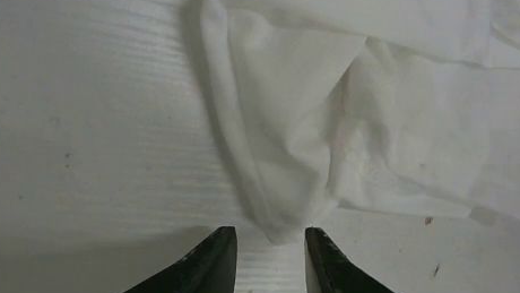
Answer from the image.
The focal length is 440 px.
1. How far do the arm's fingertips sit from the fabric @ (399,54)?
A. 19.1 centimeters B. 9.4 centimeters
B. 9.4 centimeters
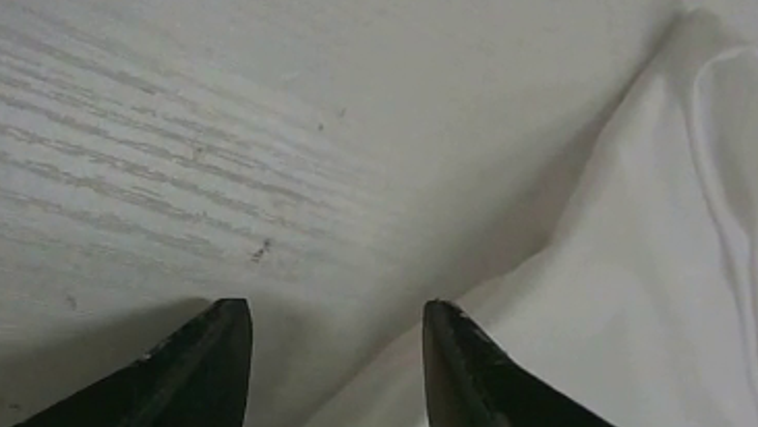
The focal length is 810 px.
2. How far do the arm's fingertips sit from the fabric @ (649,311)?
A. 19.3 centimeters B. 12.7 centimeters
B. 12.7 centimeters
